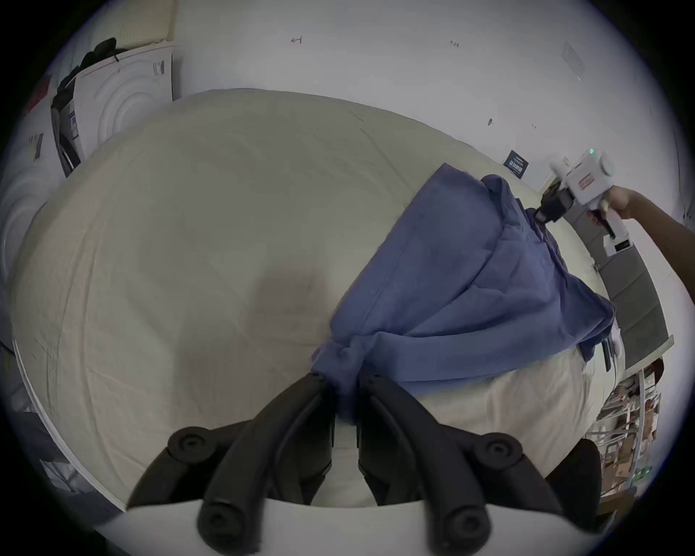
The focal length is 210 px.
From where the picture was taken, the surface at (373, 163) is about 25.0 cm away.
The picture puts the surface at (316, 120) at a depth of 32.7 cm.
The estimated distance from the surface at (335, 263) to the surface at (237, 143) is 23.7 cm.
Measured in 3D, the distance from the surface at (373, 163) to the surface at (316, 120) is 20.0 cm.
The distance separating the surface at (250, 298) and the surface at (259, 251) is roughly 3.7 cm.
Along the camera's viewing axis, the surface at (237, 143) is 21.7 cm out.
